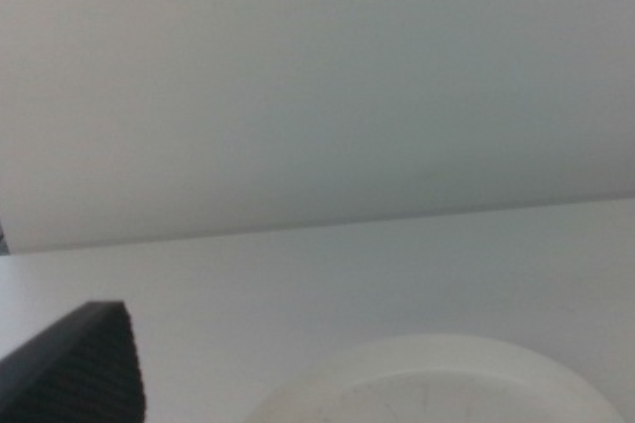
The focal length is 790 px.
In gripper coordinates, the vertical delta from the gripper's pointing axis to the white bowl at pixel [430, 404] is 0.19 m down.
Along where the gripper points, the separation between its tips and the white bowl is 0.23 m.
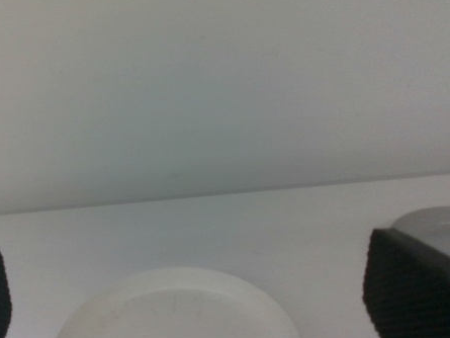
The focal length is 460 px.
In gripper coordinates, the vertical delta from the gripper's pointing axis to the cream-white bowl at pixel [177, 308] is 0.19 m down.
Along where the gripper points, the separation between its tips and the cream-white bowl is 0.23 m.
